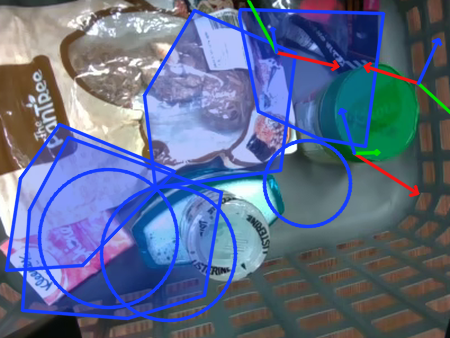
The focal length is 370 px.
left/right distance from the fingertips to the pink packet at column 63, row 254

Maybe 5.4 inches to the left.

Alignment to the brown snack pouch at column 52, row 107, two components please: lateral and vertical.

The move is 5.5 inches to the left and 0.8 inches up.

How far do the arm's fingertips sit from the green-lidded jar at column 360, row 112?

7.3 inches.

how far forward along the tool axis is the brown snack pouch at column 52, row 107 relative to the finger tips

Around 6.6 inches to go.

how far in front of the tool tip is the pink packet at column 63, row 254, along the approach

5.4 inches ahead.

